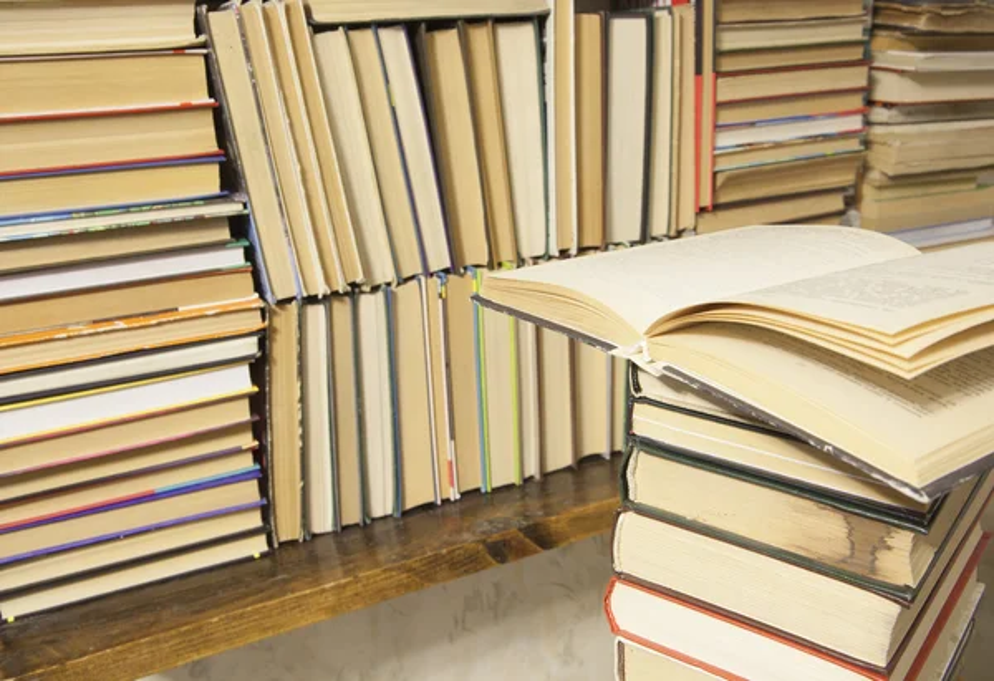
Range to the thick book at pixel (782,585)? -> 21.6in
